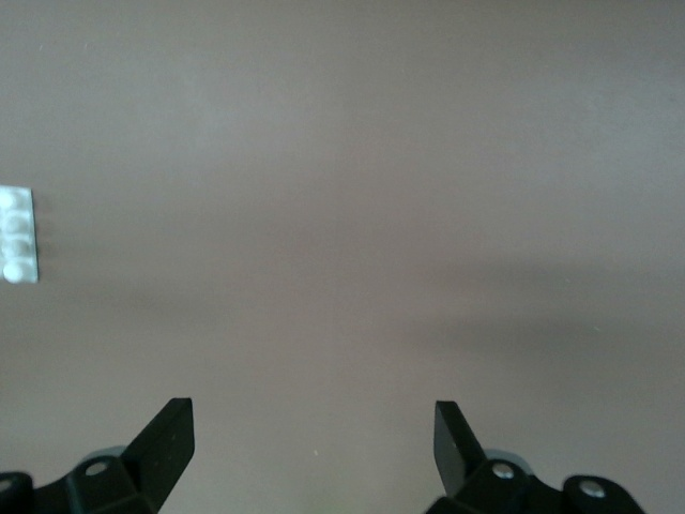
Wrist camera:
Question: How much more remote from the camera is the surface at (551, 414) than the surface at (466, 92)? Answer in cm. A rough figure will do. Digits only.
Answer: 8

Question: Guess how far the surface at (172, 412) is from the lens. Answer in cm. A rough figure will do. Digits only.
Answer: 14

Question: Find the distance between the surface at (354, 362) and the camera. Answer in cm. A rough figure will do. Digits only.
Answer: 58

Question: Which would the camera see as farther away: the surface at (452, 438) or the surface at (558, 278)?
Answer: surface at (558, 278)

Question: dist the surface at (354, 362) to the surface at (551, 414)? Answer in cm. A rough figure will do. Digits only.
Answer: 28

Question: Find the real distance, not the image one, between the surface at (452, 438) and the surface at (172, 412). Answer in cm. A rough figure will do. Digits only.
Answer: 9

